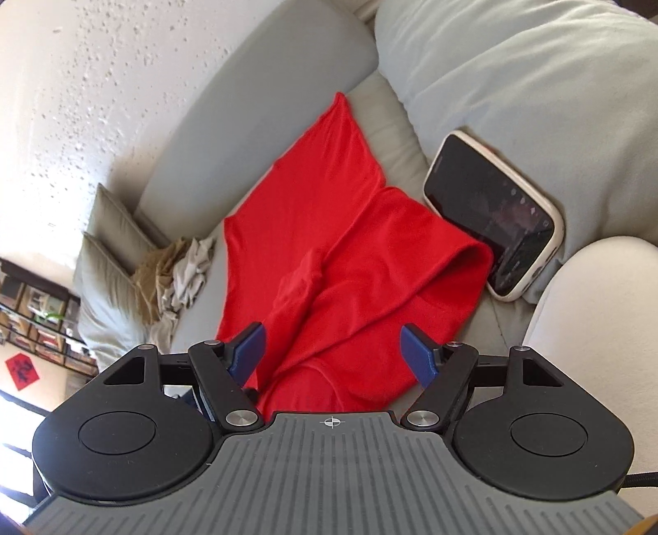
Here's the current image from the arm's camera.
Q: I'd like the distance from the camera to pixel (453, 348). In centimetres, please. A rough figure will do. Reply in plain English.
A: The scene depth at pixel (453, 348) is 9 cm.
Q: I'm checking: pixel (581, 189) further than 7 cm from the camera? Return a boolean.
A: True
Q: I need to know which is nearer the camera, pixel (402, 250) or pixel (569, 292). Reply in plain English.
A: Between pixel (402, 250) and pixel (569, 292), the one more in the foreground is pixel (569, 292).
Q: Quick one: pixel (385, 377) or pixel (319, 85), which is farther out from the camera? Reply in plain English.
A: From the camera's viewpoint, the farther of pixel (319, 85) and pixel (385, 377) is pixel (319, 85).
